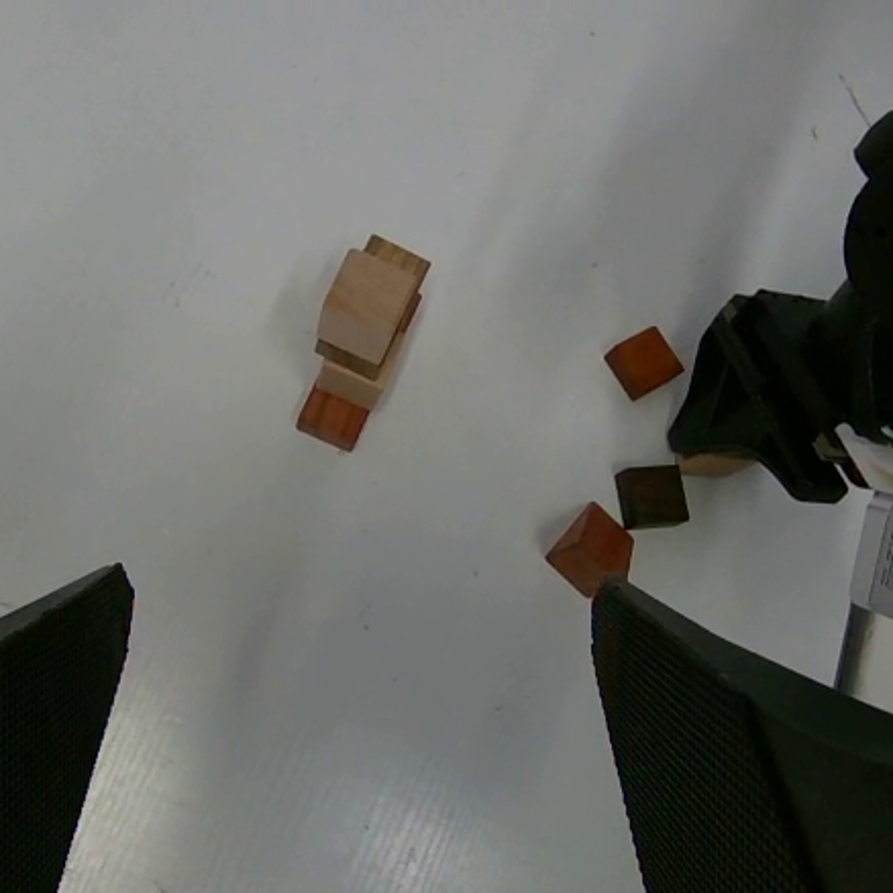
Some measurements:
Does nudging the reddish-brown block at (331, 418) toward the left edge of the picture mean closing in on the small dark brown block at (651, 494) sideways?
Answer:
no
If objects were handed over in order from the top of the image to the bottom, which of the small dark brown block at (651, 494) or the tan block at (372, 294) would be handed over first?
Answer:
the tan block
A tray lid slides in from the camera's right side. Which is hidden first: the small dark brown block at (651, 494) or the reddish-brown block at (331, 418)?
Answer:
the small dark brown block
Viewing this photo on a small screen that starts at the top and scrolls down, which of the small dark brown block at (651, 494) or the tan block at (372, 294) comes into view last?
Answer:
the small dark brown block
